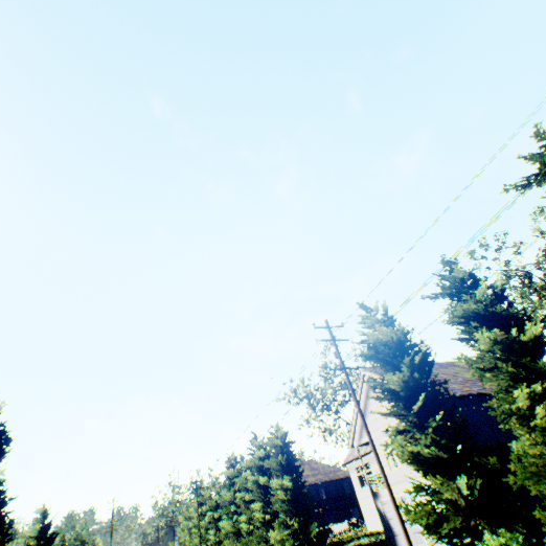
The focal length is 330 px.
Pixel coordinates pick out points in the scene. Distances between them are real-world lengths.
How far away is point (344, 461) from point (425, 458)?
26.4 metres

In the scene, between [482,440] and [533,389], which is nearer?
[533,389]

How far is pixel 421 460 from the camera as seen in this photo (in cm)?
1528

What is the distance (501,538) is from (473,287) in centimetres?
883

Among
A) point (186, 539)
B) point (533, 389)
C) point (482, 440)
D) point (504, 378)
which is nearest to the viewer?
point (533, 389)

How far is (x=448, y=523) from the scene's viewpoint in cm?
1320

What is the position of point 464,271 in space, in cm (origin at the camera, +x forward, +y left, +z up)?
(1464, -801, 6)

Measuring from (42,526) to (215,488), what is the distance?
23.4 meters

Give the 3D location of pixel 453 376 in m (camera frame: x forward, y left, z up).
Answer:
(26.46, -13.59, -7.84)

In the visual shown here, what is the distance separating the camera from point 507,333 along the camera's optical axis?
13.2 meters

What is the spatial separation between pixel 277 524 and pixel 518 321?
2546 centimetres

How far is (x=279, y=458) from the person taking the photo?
97.1ft

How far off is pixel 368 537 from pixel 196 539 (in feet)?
132

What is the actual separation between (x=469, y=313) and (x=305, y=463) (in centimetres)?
6268

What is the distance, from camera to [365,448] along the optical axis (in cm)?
3521

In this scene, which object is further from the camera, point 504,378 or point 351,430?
point 351,430

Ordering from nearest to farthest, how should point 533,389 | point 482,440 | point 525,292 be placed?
1. point 533,389
2. point 482,440
3. point 525,292

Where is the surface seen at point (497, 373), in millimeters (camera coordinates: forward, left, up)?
(12750, -8085, -3670)

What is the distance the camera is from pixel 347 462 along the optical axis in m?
36.7

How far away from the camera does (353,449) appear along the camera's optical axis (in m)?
38.2

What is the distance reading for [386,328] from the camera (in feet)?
58.8

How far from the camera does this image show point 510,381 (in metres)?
12.6

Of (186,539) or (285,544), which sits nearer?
(285,544)
